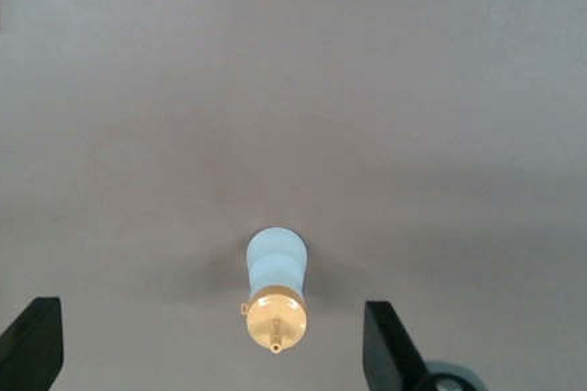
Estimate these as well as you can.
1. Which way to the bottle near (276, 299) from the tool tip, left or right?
right
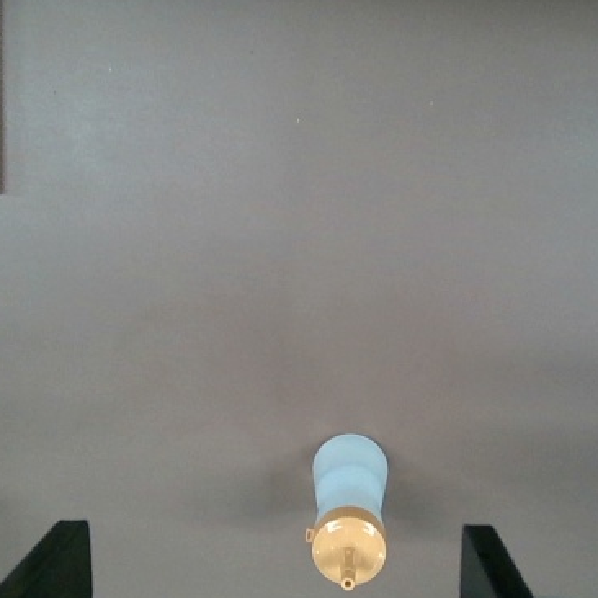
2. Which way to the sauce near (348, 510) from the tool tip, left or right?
right
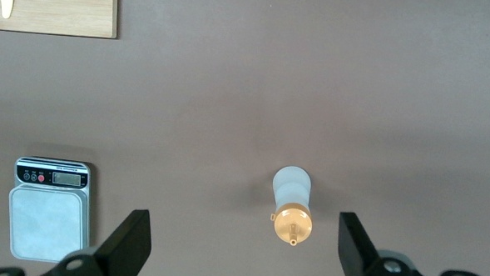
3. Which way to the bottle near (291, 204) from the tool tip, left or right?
right
